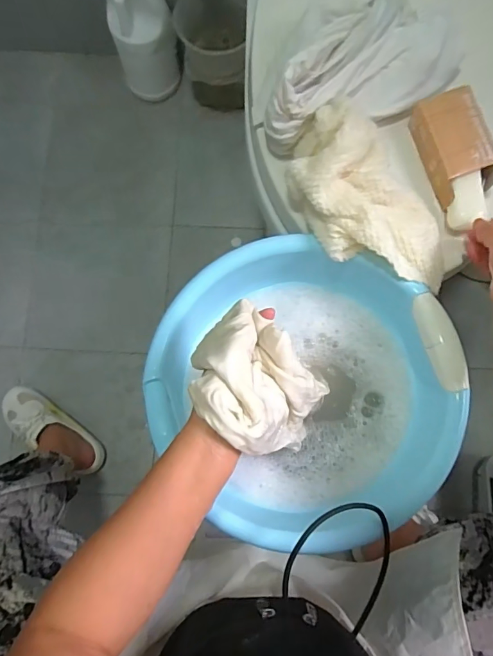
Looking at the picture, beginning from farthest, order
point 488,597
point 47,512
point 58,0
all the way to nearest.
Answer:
1. point 58,0
2. point 47,512
3. point 488,597

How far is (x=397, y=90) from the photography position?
1.743ft

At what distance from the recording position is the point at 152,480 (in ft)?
1.13

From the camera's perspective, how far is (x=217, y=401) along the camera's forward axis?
1.144 feet

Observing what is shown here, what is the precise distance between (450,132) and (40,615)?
1.996 ft

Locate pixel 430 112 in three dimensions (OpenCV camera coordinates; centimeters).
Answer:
(20.7, -23.6, 51.7)

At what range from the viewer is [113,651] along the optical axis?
30.5 cm

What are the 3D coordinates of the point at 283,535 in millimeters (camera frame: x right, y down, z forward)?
(40, 221, 434)

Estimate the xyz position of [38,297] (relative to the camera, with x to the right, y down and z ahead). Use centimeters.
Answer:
(-42.9, -5.5, 92.5)

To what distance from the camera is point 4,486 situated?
0.57m

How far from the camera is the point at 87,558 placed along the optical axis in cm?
31.7

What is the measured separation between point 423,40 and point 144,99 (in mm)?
699

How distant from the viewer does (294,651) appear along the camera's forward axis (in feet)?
1.16

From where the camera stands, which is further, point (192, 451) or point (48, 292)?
point (48, 292)

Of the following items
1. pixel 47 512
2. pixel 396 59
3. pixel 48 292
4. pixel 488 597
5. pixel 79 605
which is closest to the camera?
pixel 79 605

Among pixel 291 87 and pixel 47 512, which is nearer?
pixel 291 87

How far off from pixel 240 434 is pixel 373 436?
0.802ft

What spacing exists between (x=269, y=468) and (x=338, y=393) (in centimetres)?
12.7

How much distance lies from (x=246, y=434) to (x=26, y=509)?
40.5 centimetres

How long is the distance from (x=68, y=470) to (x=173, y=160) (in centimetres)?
73.9

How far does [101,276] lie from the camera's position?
3.155ft

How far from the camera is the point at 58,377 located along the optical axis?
929mm

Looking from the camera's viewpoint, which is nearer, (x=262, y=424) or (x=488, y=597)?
(x=262, y=424)
